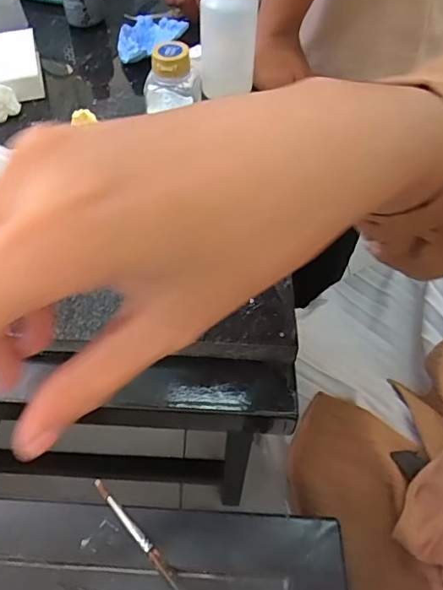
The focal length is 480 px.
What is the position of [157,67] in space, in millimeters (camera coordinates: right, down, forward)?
(-50, -178, 356)

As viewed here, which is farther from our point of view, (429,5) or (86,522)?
(429,5)

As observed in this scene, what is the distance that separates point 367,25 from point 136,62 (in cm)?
23.5

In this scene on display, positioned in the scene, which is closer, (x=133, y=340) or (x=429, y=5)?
(x=133, y=340)

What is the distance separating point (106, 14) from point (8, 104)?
0.213 metres

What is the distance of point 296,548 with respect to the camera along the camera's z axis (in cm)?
30.1

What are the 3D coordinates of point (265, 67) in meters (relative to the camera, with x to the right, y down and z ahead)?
(0.039, -0.210, 0.426)

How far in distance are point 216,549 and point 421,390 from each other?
1.286ft

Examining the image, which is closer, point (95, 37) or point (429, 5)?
point (429, 5)

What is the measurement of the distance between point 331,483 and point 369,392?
10.6 cm

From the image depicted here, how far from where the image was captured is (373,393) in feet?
1.730

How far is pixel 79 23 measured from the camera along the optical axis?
0.517 m

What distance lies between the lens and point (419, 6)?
470 mm

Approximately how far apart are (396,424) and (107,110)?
1.355ft

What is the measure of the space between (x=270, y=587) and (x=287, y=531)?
31mm

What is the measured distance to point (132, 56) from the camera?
456mm

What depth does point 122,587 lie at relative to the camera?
0.287 meters

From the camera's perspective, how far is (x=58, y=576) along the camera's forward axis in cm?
28.8

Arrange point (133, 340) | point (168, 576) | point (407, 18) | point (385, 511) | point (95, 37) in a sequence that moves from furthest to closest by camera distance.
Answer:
point (95, 37)
point (407, 18)
point (385, 511)
point (168, 576)
point (133, 340)

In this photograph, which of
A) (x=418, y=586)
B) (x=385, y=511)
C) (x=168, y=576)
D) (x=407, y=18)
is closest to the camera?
(x=168, y=576)

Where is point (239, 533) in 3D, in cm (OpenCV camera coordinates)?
(0.9, 14.3, 30.6)

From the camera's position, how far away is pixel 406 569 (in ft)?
1.323

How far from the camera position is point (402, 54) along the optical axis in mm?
521
